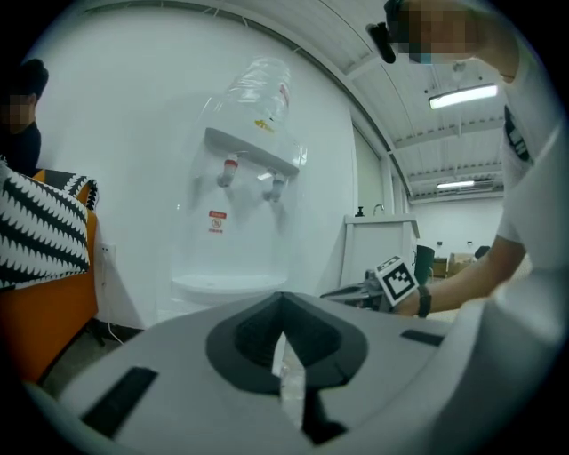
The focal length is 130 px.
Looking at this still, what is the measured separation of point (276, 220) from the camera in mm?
338

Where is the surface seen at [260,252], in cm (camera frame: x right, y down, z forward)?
(-5.6, 5.9, 30.6)

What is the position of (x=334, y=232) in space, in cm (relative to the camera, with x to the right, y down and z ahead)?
(36.5, 3.4, 93.2)

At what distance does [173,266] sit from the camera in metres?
0.18

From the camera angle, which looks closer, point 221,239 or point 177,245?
point 177,245

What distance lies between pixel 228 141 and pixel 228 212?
0.499ft

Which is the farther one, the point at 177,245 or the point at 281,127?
the point at 281,127

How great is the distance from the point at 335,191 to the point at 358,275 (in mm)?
647

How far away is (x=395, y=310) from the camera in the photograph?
0.18 m

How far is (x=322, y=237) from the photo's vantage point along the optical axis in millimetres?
850

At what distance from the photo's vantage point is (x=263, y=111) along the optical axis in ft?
1.08

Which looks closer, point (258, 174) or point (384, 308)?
point (384, 308)

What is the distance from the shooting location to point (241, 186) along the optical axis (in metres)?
0.29

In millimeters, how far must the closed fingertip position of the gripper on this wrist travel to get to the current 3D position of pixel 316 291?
822

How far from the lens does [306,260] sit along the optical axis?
76.3cm

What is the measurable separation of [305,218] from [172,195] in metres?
0.66

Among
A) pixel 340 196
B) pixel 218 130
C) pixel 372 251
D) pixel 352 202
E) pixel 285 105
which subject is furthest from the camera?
pixel 352 202

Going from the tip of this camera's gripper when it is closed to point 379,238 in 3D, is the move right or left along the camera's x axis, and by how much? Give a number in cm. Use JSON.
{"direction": "right", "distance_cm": 63.5}

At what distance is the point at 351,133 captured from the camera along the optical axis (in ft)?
4.12

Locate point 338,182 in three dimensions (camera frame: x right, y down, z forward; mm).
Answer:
(429, -358, 991)

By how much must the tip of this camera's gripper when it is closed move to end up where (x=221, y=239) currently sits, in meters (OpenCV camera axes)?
(-0.134, -0.029, 0.147)

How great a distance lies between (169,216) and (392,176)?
4.36 meters

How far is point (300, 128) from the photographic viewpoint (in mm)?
782

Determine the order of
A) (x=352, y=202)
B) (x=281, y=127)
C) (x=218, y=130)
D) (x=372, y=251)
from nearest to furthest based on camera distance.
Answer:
(x=218, y=130)
(x=281, y=127)
(x=372, y=251)
(x=352, y=202)

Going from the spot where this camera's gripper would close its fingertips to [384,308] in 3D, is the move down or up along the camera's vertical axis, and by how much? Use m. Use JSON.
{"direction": "down", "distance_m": 0.093}

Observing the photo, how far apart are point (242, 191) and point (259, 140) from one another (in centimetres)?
12.2

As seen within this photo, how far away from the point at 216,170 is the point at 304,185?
60.1cm
